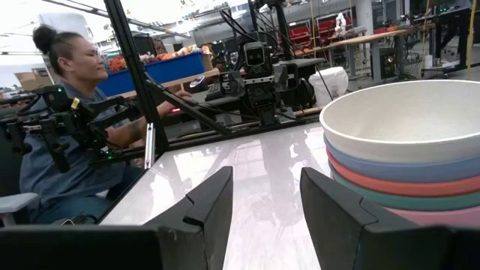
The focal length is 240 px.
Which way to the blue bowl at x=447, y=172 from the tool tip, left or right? Right.
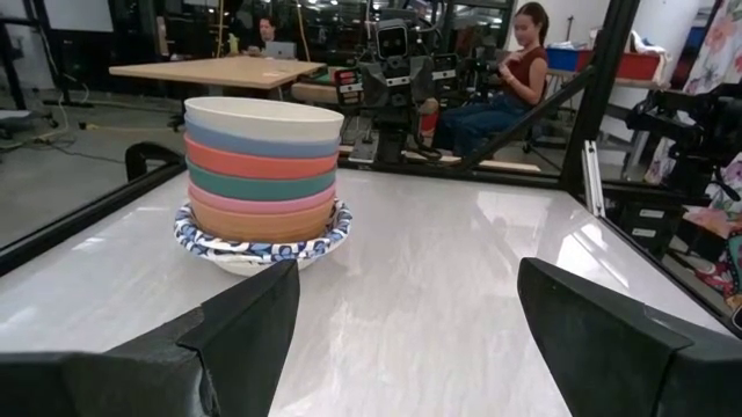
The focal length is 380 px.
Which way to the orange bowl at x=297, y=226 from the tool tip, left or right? Left.
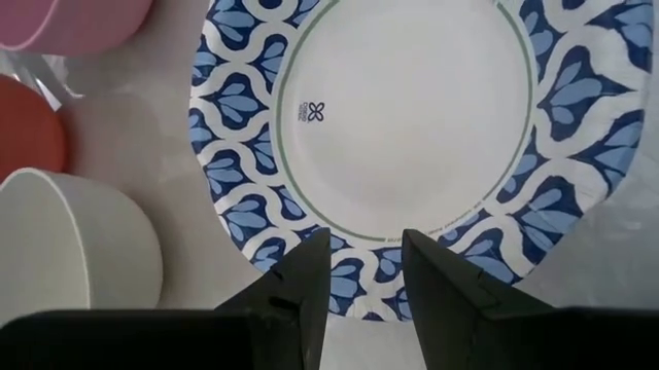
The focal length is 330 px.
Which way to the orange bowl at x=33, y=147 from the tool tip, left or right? Left.
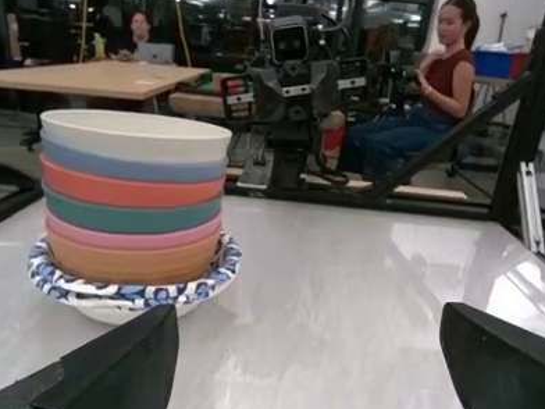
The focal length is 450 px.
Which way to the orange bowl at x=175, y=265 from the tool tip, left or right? Left.
